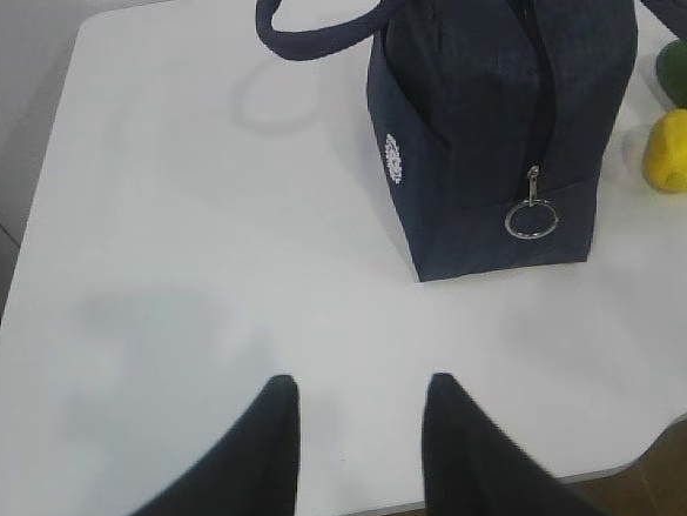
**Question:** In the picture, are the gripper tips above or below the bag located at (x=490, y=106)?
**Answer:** The gripper tips appear below the bag located at (x=490, y=106) in the picture.

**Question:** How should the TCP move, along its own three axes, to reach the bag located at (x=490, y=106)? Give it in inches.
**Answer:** 2.9 inches to the right, 1.6 inches up and 9.2 inches forward, relative to the hand.

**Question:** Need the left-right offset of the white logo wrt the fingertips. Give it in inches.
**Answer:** That's 1.1 inches to the right.

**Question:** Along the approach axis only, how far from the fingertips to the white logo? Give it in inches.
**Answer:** Estimated 12.6 inches.

